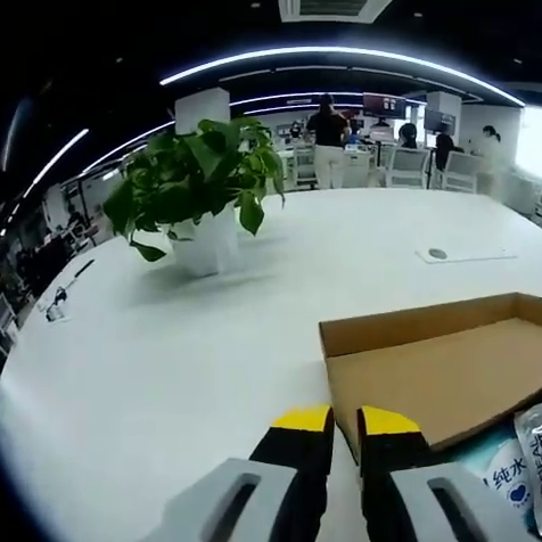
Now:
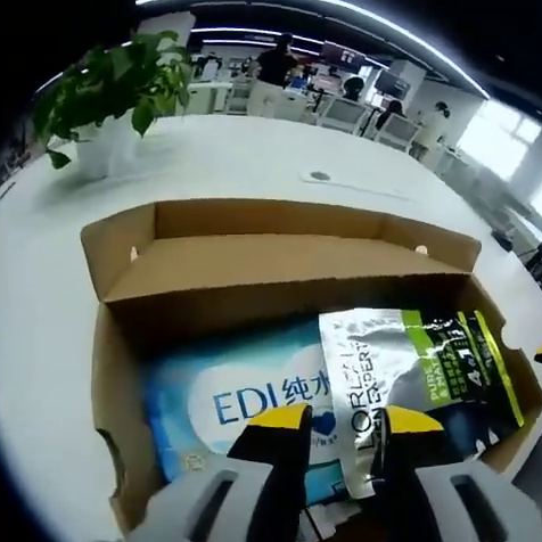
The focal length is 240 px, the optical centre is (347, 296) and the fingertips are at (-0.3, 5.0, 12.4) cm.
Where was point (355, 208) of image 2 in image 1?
[492, 296]
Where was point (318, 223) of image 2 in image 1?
[468, 318]
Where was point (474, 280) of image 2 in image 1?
out of view
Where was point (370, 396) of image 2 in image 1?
out of view
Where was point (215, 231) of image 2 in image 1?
[386, 344]
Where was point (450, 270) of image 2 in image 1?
out of view
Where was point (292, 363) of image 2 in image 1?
[496, 459]
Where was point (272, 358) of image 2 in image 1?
[482, 458]
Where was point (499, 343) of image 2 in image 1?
out of view
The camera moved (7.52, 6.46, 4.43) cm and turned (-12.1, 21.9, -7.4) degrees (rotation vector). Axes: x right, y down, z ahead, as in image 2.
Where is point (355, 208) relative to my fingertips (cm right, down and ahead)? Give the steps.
Same point in image 1: (492, 296)
Lens distortion: too large to triangulate
Estimated depth ≈ 29.7 cm
Right of the camera ≈ 1.1 cm
Down from the camera ≈ -11.3 cm
Offset = (right, down, depth) - fingertips = (1.1, -11.3, 29.7) - (-0.3, 5.0, 12.4) = (1.4, -16.3, 17.3) cm
Would the fingertips close on that exact spot? no
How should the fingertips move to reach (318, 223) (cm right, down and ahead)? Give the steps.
Same point in image 1: (468, 318)
Lens distortion: too large to triangulate
Estimated depth ≈ 27.9 cm
Right of the camera ≈ -3.5 cm
Down from the camera ≈ -8.7 cm
Offset = (right, down, depth) - fingertips = (-3.5, -8.7, 27.9) - (-0.3, 5.0, 12.4) = (-3.2, -13.7, 15.5) cm
Would the fingertips close on that exact spot? no
